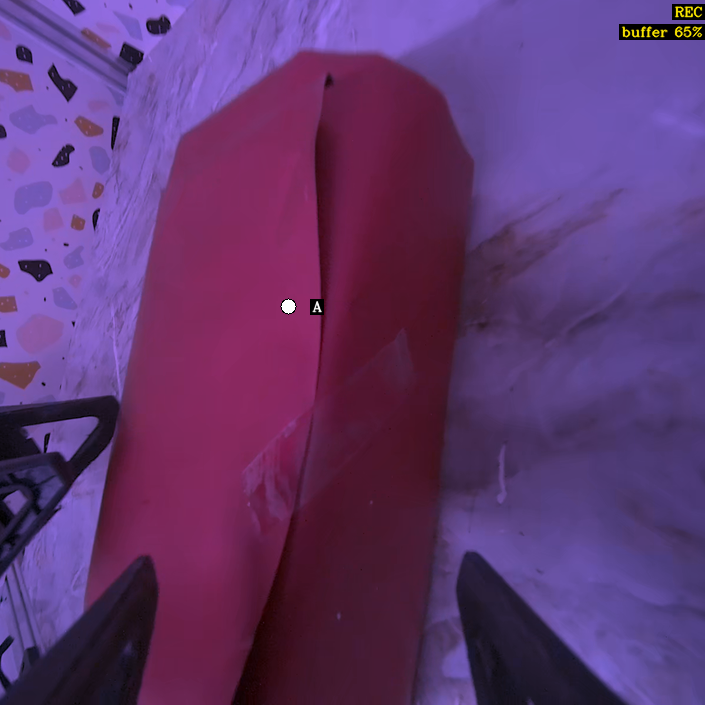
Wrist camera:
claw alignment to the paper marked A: Left 4 mm; up 48 mm.
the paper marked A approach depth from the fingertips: 42 mm.
